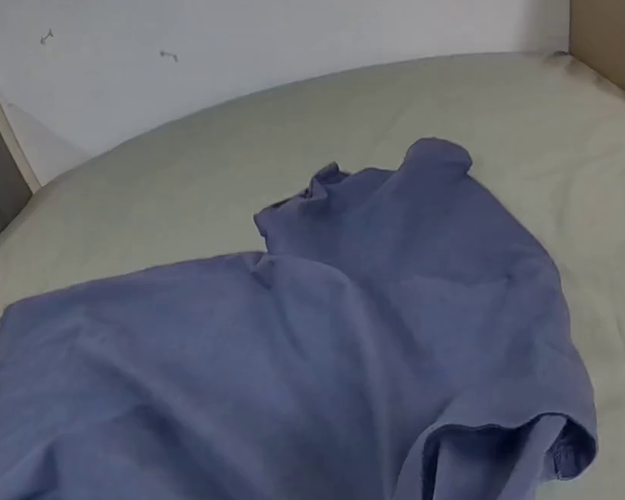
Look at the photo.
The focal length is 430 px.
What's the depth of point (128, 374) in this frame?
around 280 mm
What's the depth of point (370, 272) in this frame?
around 287 mm
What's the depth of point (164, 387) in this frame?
around 258 mm
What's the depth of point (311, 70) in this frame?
around 1016 mm
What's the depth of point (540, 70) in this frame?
around 701 mm
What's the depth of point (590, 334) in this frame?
around 209 mm
